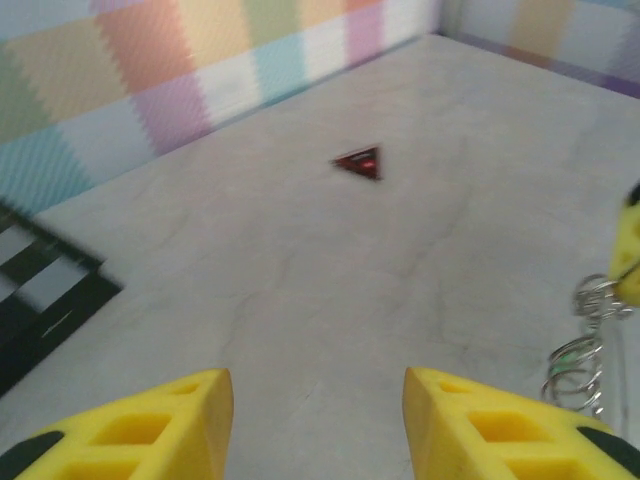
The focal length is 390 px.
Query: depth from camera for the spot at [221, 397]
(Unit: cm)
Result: 8.6 cm.
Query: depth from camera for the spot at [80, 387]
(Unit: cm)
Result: 30.4 cm.
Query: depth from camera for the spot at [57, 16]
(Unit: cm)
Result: 38.6 cm.
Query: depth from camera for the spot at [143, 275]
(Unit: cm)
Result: 37.7 cm.
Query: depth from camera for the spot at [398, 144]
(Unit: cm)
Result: 49.5 cm.
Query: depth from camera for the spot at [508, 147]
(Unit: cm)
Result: 47.6 cm.
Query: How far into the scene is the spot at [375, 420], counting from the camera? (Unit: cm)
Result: 27.4 cm.
